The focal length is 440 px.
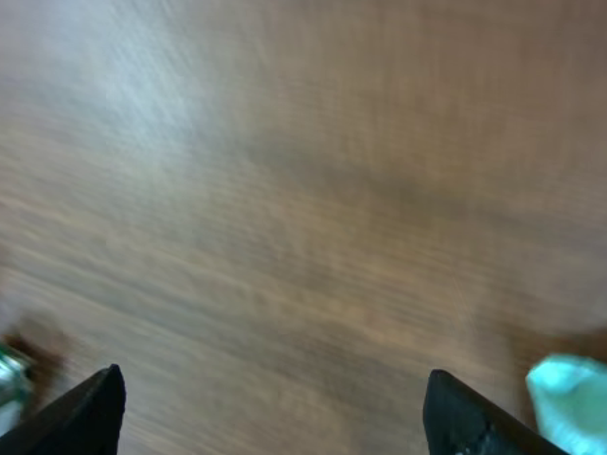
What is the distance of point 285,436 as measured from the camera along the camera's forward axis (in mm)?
154

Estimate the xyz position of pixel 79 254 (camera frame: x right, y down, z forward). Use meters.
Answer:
(-0.086, 0.010, 0.161)

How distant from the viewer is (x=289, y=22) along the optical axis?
13.6 centimetres

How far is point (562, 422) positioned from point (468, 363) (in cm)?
2.8

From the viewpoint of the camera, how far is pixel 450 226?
0.135 meters

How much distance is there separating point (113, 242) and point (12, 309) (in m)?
0.058

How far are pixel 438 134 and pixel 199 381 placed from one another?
4.65 inches

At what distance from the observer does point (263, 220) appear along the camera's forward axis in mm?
145

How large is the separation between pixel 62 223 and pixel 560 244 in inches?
6.66

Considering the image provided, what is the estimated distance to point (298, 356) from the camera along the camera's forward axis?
0.149 meters

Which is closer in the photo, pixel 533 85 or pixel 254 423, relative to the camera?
pixel 533 85

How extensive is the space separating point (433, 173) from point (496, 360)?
0.061 meters

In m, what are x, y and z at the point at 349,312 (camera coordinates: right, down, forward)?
(0.015, 0.028, 0.144)

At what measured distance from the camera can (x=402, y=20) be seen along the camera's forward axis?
130 mm

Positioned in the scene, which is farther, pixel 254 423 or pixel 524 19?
pixel 254 423

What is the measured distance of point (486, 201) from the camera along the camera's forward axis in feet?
0.432

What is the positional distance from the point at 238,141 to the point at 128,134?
0.041 metres

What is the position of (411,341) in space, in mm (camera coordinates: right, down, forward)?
(34, 36, 141)

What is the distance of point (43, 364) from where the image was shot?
17.1 cm

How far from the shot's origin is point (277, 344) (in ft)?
0.492
